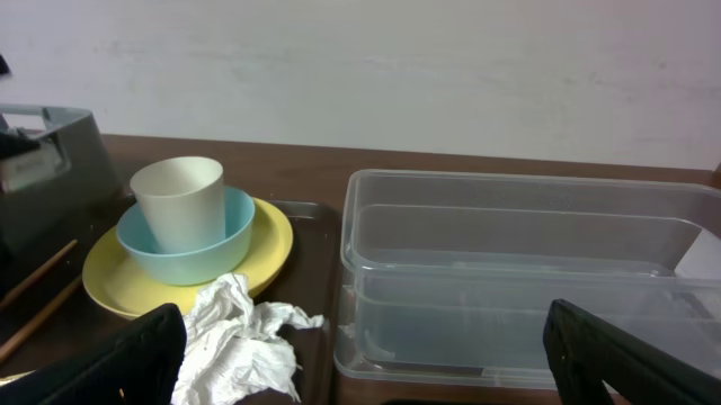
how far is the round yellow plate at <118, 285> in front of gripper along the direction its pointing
Roughly 18.2 centimeters ahead of the tips.
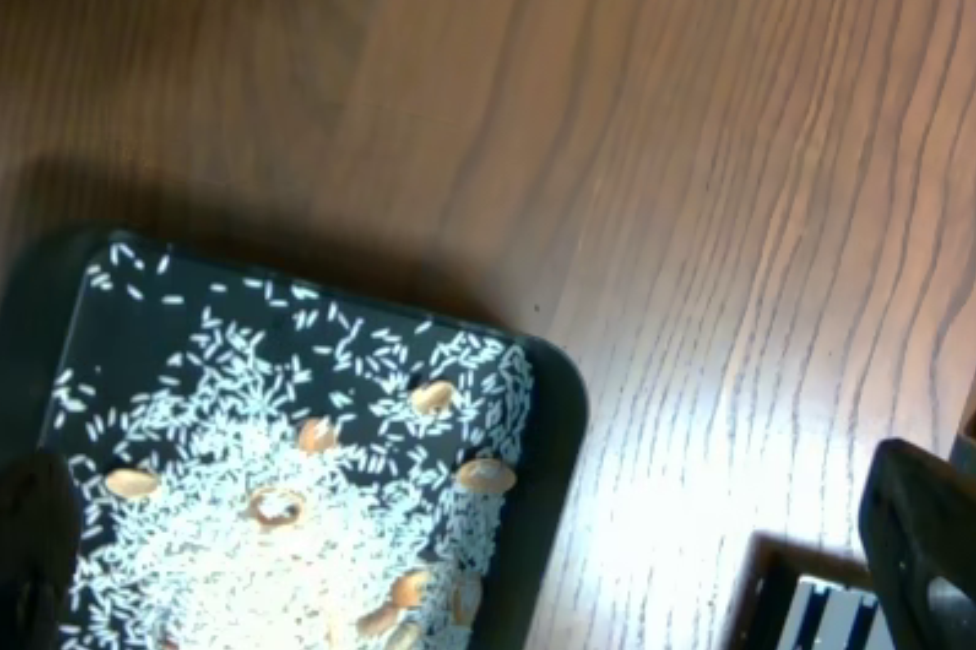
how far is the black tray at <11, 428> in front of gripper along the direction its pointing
Roughly 15.0 centimeters ahead of the tips.
